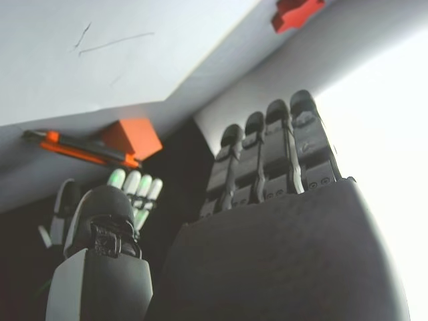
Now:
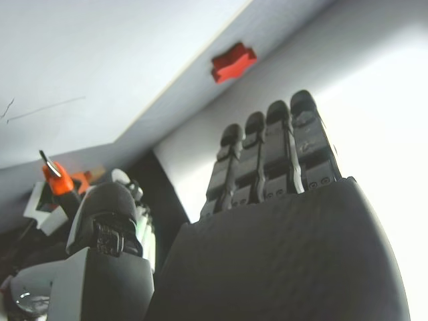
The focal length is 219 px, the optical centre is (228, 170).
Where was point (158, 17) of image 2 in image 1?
out of view
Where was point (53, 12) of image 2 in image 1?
out of view
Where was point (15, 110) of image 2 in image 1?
[89, 40]
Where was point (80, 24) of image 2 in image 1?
out of view
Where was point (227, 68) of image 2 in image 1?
[292, 12]
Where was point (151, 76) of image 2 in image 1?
[217, 15]
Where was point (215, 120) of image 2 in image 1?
[263, 83]
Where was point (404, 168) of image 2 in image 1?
out of view
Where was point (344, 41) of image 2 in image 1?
out of view
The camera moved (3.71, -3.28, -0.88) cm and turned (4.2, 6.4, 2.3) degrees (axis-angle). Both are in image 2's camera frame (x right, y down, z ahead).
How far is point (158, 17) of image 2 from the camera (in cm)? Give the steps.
Same point in image 1: out of view, so can't triangulate
Estimated depth ≈ 14.7 cm
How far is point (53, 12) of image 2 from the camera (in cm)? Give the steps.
Same point in image 1: out of view, so can't triangulate
Estimated depth ≈ 10.6 cm
